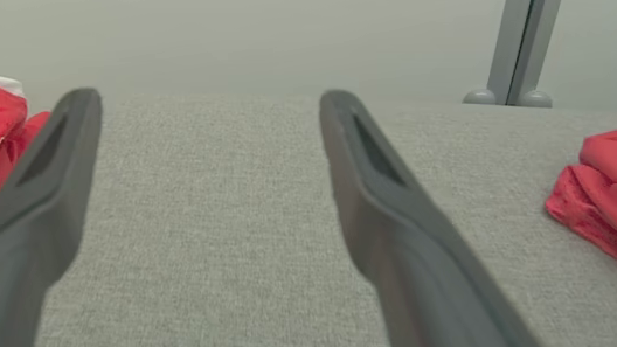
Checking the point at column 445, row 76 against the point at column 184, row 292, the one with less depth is the point at column 184, row 292.
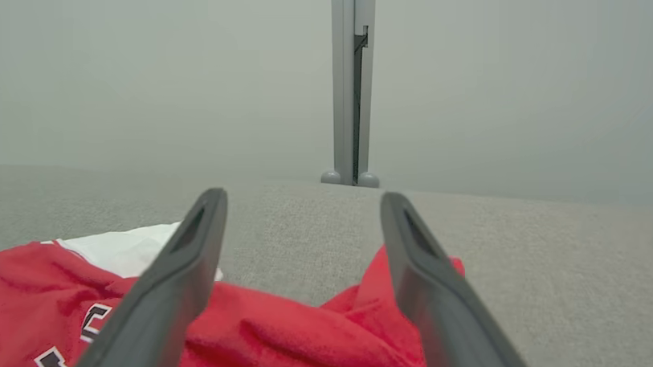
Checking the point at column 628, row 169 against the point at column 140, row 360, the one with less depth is the point at column 140, row 360.
